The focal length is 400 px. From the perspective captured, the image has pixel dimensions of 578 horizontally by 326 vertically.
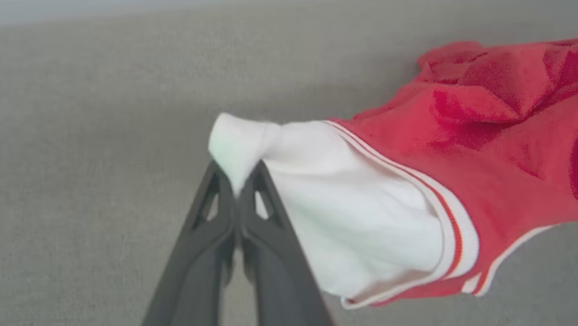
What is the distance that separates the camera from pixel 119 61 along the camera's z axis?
1.248 ft

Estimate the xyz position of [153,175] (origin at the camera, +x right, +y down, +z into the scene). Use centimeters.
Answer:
(-12.2, 1.1, 35.3)

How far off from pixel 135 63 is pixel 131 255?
0.609 ft

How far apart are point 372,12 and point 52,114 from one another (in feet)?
1.201

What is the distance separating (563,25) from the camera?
20.34 inches

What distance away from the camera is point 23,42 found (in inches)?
14.56

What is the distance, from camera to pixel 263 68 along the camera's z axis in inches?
15.98

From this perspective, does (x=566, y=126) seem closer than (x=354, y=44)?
Yes

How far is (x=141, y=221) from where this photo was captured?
1.121 feet

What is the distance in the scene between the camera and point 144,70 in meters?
0.381

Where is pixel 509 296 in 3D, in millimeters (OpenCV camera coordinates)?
(196, 117, 395)

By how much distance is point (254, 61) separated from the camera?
407mm

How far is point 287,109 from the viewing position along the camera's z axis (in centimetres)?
39.5

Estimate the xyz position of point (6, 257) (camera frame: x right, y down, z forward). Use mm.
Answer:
(-233, 80, 316)

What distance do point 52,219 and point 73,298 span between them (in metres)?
0.067

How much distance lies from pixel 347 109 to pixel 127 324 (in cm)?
27.4

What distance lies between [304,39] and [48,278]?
0.333 m

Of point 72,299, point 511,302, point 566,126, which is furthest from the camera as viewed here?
point 511,302

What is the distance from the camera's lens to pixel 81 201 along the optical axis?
0.336 m

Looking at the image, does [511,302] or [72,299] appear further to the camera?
[511,302]

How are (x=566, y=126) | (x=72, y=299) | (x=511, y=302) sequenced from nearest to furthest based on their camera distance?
(x=566, y=126), (x=72, y=299), (x=511, y=302)

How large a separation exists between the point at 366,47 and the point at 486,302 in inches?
10.53
